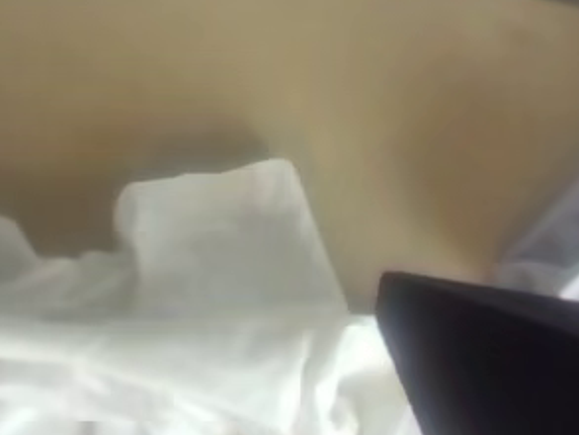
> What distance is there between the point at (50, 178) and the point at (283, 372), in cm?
20.1
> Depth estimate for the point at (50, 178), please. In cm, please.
41.7
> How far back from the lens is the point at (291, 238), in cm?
38.5
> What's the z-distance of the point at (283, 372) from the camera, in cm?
32.7
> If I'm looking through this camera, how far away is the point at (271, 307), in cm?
35.1
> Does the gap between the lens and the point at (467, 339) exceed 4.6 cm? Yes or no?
Yes
